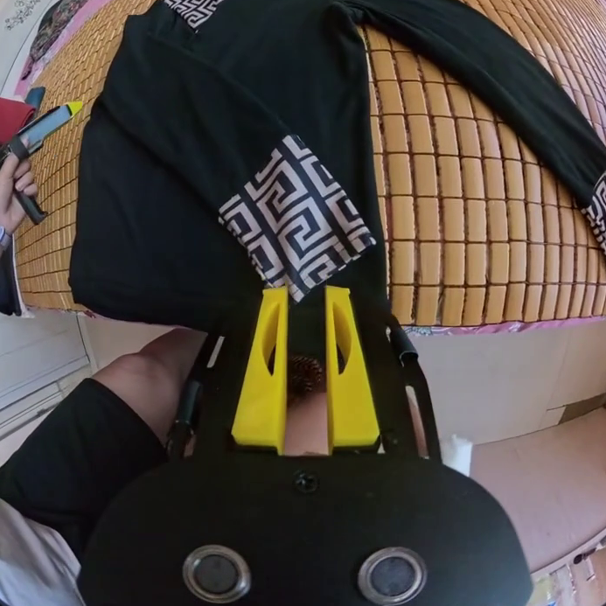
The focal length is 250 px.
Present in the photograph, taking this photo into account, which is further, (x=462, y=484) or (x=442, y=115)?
(x=442, y=115)

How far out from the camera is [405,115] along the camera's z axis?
6.89 inches

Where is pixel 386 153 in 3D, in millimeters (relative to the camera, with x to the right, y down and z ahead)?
(76, -134, 189)

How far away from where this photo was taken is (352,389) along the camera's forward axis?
72 mm

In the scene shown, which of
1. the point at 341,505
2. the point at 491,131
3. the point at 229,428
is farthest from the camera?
the point at 491,131

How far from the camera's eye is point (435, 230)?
196 mm

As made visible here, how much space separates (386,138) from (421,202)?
0.222ft

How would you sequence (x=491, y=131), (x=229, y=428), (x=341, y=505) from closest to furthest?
(x=341, y=505), (x=229, y=428), (x=491, y=131)

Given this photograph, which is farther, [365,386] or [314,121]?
[314,121]

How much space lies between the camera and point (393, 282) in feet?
0.715

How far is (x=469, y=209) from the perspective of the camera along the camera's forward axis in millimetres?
184

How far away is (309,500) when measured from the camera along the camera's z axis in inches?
1.66

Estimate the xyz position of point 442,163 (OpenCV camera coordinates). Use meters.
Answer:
(0.128, -0.124, 0.179)

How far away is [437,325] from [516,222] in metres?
0.130

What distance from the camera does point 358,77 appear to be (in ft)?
0.543

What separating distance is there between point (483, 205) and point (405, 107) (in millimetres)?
117

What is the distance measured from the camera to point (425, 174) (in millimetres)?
186

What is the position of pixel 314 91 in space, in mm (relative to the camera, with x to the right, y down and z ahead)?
(11, -195, 175)

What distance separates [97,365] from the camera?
1257 millimetres

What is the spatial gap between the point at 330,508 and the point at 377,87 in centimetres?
28.8

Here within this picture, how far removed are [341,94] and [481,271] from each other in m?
0.213

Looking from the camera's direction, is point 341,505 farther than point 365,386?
No

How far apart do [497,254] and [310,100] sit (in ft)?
0.744
